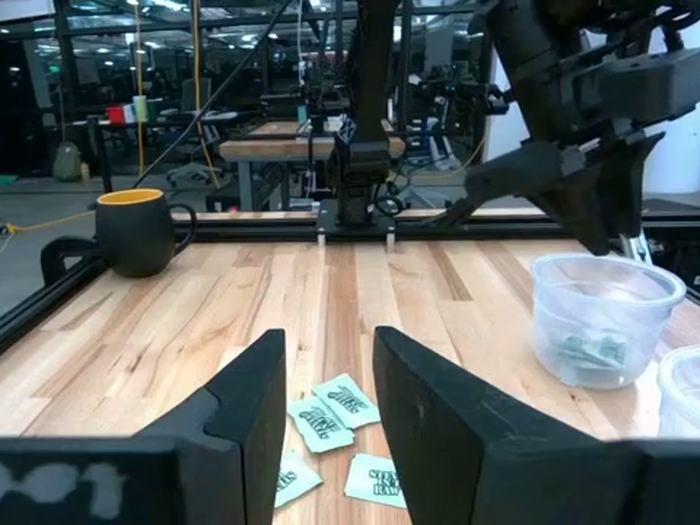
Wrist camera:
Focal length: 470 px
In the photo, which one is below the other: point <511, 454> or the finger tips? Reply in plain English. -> Point <511, 454> appears below the finger tips in the photo.
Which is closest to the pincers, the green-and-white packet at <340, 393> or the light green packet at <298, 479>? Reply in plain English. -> The light green packet is nearer.
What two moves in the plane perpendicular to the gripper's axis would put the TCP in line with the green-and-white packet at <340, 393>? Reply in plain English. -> Shift 2.9 cm right and 17.4 cm down.
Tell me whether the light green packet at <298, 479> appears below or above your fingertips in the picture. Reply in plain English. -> In the picture, the light green packet at <298, 479> is below the fingertips.
